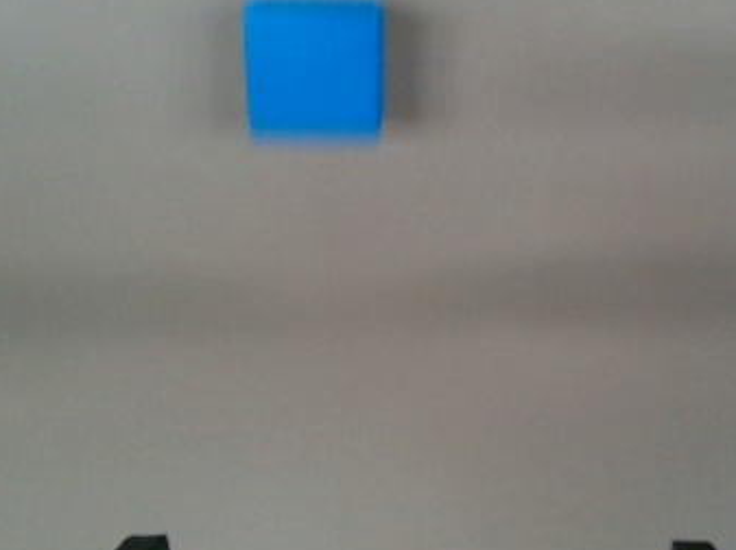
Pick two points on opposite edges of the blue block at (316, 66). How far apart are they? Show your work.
Real size ≈ 4.8 cm
Edges: (247, 66), (383, 66)
Apparent size = 383 - 247 = 136 px
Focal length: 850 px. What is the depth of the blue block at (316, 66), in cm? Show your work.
Distance = focal length * real size / apparent size = 850 * 4.8 / 136 = 30.0 cm
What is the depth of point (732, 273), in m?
0.396
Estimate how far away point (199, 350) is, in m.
0.395
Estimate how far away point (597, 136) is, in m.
0.370
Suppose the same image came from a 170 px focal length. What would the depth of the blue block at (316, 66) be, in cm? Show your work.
Distance = focal length * real size / apparent size = 170 * 4.8 / 136 = 6.0 cm
